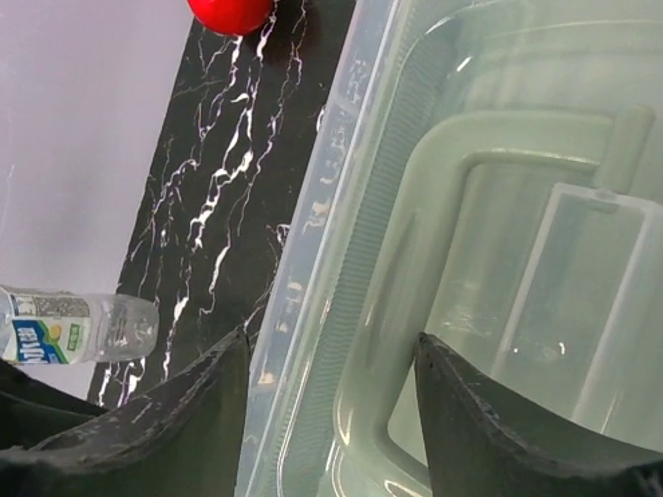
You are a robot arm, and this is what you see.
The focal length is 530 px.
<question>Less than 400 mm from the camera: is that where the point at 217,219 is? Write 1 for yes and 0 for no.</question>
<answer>0</answer>
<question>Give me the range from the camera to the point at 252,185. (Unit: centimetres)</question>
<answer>49.0 cm</answer>
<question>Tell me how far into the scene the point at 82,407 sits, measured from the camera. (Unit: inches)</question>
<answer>8.5 in</answer>
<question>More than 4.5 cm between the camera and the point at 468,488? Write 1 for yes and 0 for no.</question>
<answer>1</answer>
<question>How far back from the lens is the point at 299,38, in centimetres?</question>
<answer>47.9 cm</answer>
